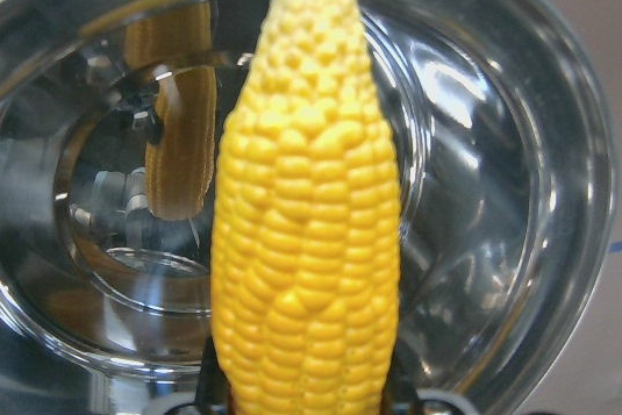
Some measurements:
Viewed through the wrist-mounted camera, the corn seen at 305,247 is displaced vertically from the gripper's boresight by 2 inches up.
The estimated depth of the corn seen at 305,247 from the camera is 4 inches.
